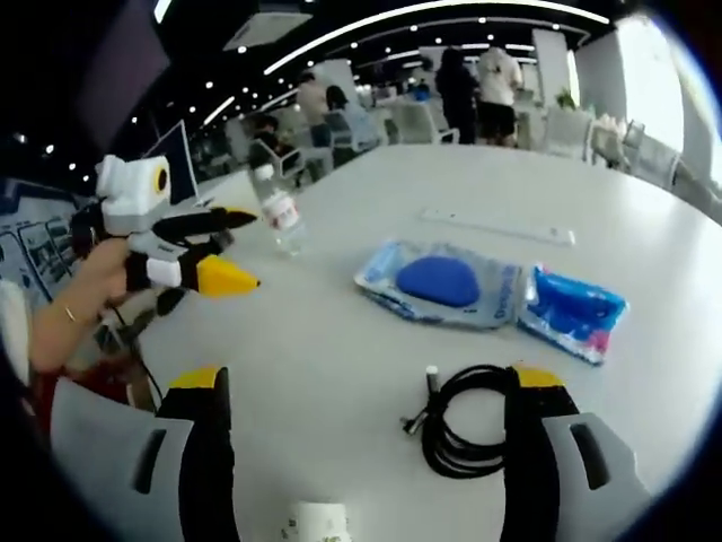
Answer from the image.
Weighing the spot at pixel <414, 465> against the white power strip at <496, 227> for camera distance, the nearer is the spot at pixel <414, 465>.
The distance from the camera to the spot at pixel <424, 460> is fifteen centimetres.
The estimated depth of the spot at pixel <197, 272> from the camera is fifteen centimetres.
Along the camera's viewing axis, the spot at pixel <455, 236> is thirty-eight centimetres out.
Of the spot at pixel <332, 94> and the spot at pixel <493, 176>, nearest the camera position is the spot at pixel <493, 176>.
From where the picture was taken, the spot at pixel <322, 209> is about fifty-nine centimetres away.
